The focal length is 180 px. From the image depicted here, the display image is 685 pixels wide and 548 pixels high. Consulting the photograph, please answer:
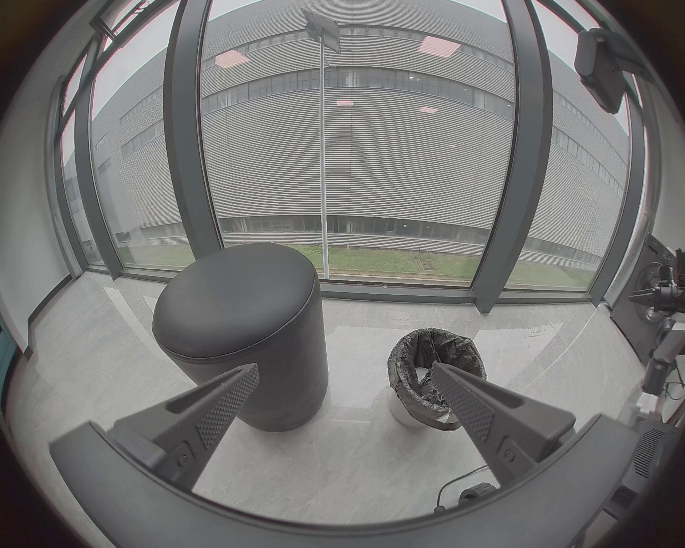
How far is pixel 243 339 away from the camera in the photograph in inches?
7.99

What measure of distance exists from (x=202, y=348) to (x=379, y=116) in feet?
2.772

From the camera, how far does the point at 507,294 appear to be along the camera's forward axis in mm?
868

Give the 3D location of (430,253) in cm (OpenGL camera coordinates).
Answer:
(42.6, 10.6, -85.5)

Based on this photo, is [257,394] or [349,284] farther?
[349,284]

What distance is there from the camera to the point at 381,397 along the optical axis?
524mm

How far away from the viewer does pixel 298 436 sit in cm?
41.7

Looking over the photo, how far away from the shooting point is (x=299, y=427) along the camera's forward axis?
0.437 m

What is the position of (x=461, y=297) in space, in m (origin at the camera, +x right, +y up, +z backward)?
(0.622, -0.116, -0.874)

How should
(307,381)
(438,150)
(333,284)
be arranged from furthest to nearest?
(333,284)
(438,150)
(307,381)

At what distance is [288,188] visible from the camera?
2.425 feet

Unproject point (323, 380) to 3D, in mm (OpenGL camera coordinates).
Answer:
(-50, -263, -424)

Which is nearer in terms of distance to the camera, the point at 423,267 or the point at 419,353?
the point at 419,353

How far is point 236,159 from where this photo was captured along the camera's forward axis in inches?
26.27

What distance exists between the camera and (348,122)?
58.1 centimetres

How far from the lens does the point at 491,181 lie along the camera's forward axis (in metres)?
0.634

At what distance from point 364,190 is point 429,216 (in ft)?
1.030

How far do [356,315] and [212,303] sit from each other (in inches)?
26.13

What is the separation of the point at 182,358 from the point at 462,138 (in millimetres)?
1025

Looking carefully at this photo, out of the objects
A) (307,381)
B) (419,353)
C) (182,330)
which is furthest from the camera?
(419,353)

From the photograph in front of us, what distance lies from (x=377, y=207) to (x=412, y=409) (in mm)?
721

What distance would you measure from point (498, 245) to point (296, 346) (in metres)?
0.949

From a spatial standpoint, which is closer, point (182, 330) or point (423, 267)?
point (182, 330)
